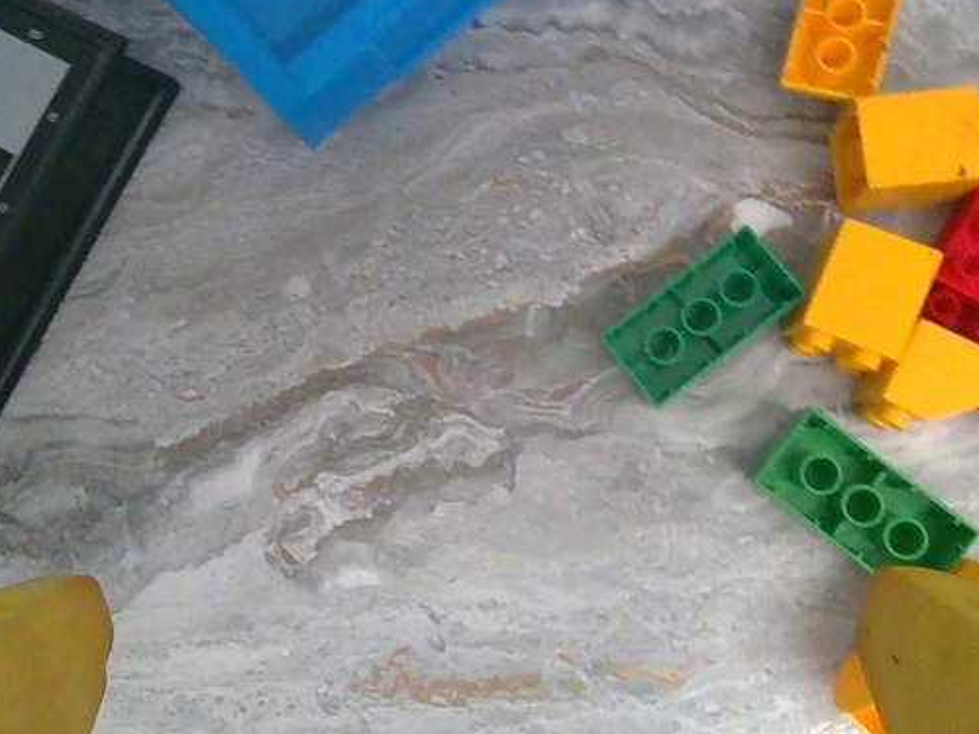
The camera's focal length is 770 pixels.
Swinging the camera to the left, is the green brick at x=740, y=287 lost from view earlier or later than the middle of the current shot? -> Earlier
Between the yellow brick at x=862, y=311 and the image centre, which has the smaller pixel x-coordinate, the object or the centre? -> The centre
